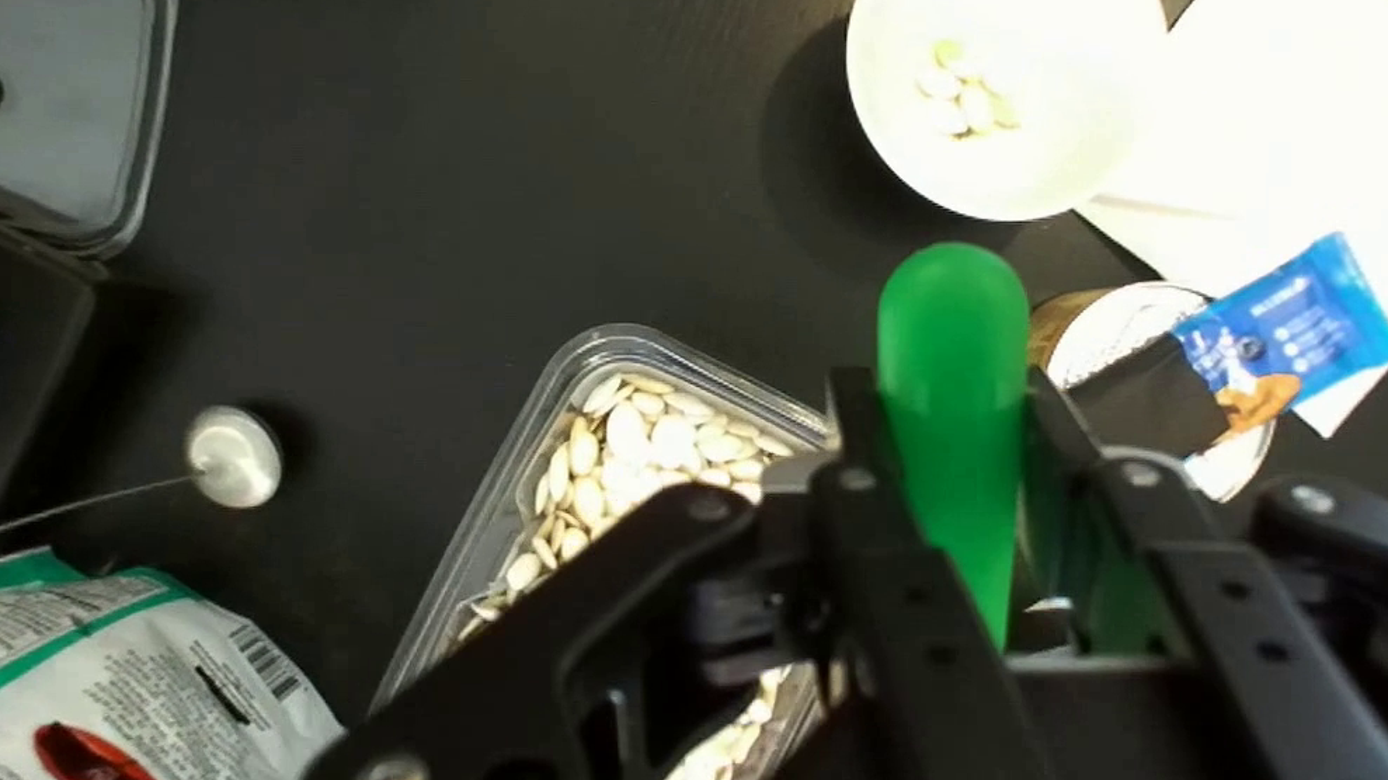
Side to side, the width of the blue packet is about 4 centimetres.
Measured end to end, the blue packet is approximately 6 centimetres.
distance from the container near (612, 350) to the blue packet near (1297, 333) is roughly 24 centimetres
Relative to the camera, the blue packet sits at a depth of 36 centimetres.
